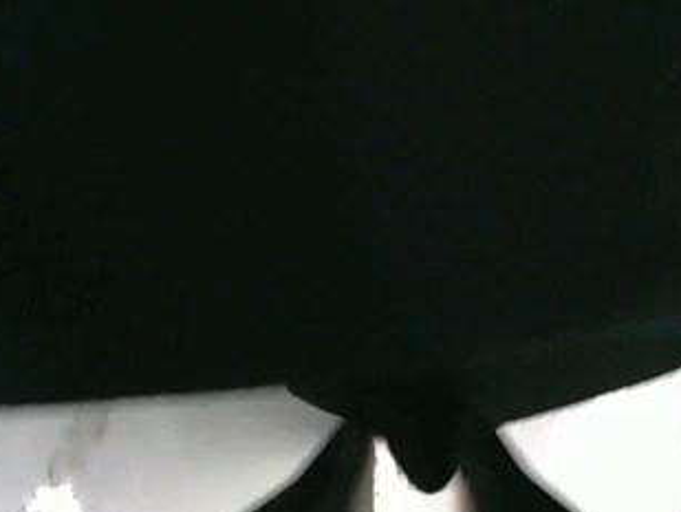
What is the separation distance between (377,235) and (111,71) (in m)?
0.044

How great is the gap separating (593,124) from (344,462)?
0.065 metres

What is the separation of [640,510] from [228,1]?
0.139 meters

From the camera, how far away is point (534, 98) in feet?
0.426

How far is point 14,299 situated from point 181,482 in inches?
1.72

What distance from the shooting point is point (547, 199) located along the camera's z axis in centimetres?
13.7

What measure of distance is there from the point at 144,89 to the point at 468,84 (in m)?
0.045

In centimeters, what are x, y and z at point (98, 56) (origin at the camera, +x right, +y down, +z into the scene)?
(-3.0, -2.5, 11.3)

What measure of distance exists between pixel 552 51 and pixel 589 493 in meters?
0.096

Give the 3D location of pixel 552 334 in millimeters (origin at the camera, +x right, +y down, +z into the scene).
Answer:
(36, 13, 146)

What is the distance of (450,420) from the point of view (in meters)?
0.138

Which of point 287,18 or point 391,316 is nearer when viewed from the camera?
point 287,18

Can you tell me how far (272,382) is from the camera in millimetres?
137

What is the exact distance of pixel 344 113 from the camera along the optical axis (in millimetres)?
124

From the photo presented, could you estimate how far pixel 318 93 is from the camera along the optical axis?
0.122 m

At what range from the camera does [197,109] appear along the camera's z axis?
118 millimetres

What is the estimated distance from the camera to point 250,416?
142 millimetres

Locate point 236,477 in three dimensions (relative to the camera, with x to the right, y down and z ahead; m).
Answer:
(-0.018, 0.038, 0.148)

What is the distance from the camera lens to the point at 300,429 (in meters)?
0.146

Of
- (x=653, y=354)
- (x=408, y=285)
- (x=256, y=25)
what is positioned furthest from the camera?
(x=653, y=354)

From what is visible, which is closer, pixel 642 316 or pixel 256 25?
pixel 256 25

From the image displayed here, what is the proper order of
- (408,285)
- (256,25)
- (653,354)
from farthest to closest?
(653,354) → (408,285) → (256,25)

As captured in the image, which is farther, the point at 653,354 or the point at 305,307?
the point at 653,354
